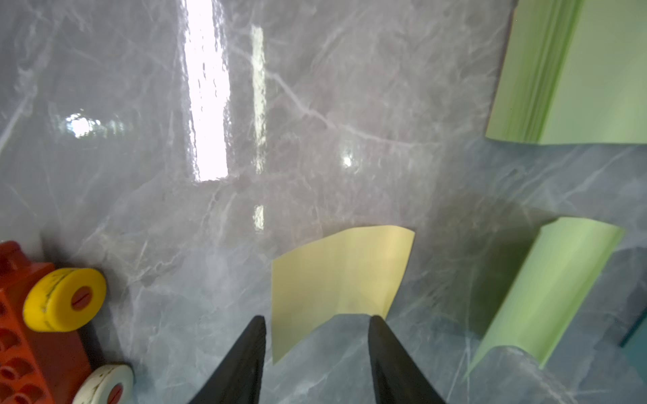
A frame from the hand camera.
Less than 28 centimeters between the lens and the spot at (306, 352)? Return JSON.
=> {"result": true}
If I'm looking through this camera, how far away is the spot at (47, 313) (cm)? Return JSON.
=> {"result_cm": 10.1}
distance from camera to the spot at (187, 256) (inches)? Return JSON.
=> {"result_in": 4.8}
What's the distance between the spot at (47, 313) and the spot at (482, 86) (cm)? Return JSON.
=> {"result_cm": 21.0}
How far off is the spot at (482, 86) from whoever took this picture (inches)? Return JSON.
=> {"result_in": 3.7}
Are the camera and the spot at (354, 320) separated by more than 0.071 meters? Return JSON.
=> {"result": true}
